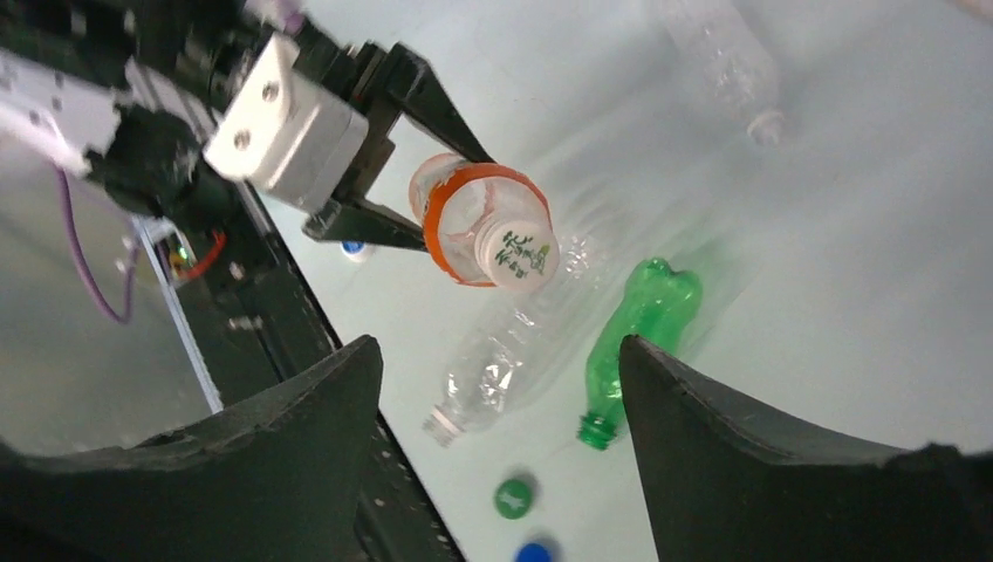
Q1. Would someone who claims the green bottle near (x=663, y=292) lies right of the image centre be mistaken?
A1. No.

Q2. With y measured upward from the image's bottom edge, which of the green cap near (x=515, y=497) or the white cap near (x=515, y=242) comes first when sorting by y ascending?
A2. The green cap.

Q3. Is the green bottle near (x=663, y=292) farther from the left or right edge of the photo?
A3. Left.

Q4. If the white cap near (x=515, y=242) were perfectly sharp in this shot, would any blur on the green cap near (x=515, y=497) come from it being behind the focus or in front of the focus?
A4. Behind the focus.

